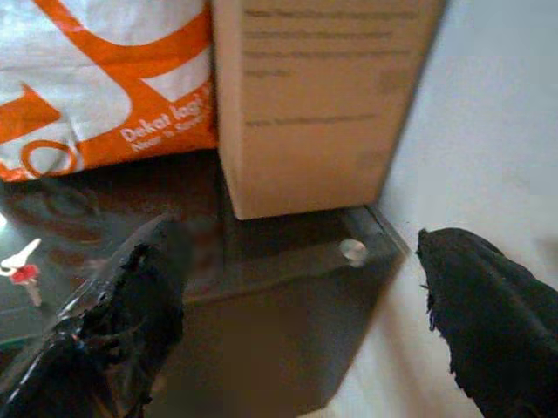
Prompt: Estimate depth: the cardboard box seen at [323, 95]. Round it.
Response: 32 centimetres

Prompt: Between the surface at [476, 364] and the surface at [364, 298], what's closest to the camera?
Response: the surface at [476, 364]

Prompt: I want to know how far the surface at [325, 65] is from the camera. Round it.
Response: 30 centimetres

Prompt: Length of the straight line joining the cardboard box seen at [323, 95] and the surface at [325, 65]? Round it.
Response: 3 centimetres

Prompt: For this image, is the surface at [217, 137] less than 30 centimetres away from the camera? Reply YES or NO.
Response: NO

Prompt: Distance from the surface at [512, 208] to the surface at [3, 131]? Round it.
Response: 49 centimetres

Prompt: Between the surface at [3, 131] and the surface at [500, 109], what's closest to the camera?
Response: the surface at [500, 109]

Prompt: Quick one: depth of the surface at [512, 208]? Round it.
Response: 27 centimetres

